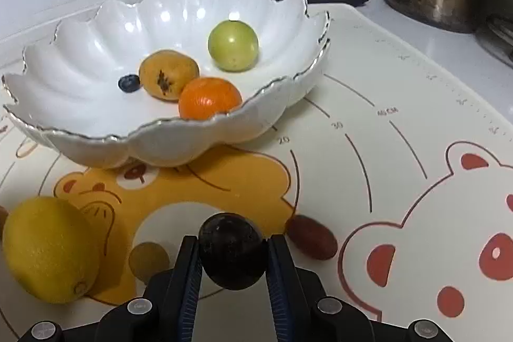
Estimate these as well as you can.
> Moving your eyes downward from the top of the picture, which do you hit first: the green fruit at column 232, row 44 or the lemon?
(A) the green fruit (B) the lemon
A
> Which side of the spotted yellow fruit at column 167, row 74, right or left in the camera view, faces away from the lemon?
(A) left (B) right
B
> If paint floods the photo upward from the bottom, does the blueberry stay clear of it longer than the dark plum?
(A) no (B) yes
B
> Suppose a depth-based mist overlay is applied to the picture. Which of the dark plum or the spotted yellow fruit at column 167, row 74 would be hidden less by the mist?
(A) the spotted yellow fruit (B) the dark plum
B
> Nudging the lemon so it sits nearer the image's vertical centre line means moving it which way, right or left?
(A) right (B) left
A
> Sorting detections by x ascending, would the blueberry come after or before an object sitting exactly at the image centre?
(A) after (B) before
B
